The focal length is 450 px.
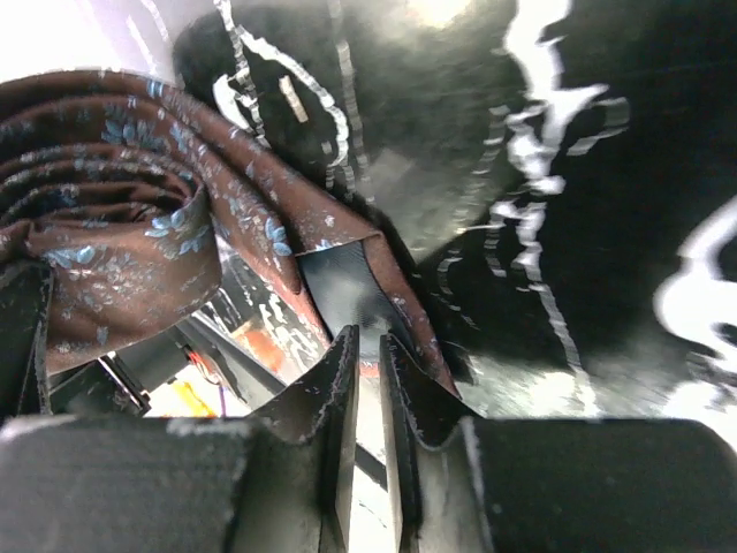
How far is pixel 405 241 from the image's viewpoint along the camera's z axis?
114mm

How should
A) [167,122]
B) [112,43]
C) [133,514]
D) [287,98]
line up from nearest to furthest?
[133,514]
[287,98]
[167,122]
[112,43]

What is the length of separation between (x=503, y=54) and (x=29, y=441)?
0.242ft

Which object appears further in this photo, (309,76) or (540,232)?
(309,76)

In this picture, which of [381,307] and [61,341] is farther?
[61,341]

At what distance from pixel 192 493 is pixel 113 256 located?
0.137m

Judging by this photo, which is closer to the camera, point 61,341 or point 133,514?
point 133,514

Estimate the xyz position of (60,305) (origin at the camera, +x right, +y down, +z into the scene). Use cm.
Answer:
(-10.9, 0.9, 15.5)

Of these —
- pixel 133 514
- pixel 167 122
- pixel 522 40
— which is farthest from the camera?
pixel 167 122

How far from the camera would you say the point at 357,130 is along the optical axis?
10.2cm

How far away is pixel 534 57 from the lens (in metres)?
0.065

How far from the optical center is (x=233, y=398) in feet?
1.679

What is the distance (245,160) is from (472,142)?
0.262ft

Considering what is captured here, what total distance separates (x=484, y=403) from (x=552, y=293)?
5.6 centimetres

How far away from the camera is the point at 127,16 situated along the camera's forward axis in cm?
15.1

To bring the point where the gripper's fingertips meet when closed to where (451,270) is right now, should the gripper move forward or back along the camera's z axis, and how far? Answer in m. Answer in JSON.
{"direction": "back", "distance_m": 0.042}

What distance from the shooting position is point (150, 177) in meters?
0.153

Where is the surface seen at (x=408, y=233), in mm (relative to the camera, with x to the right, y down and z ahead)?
(9, -12, 111)

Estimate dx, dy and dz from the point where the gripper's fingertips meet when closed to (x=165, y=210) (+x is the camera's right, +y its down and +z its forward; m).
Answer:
(-0.071, -0.044, 0.008)

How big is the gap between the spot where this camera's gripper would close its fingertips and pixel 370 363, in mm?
12

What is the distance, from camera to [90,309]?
16.0cm

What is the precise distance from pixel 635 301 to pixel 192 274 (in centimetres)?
14.6

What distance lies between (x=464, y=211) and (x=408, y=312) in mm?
40

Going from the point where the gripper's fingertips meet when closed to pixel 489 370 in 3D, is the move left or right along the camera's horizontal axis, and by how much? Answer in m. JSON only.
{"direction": "right", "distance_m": 0.033}

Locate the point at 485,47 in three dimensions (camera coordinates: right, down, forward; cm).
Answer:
(1.7, -3.6, 6.9)

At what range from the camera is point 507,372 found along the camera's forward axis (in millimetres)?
116

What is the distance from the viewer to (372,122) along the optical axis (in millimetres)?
97
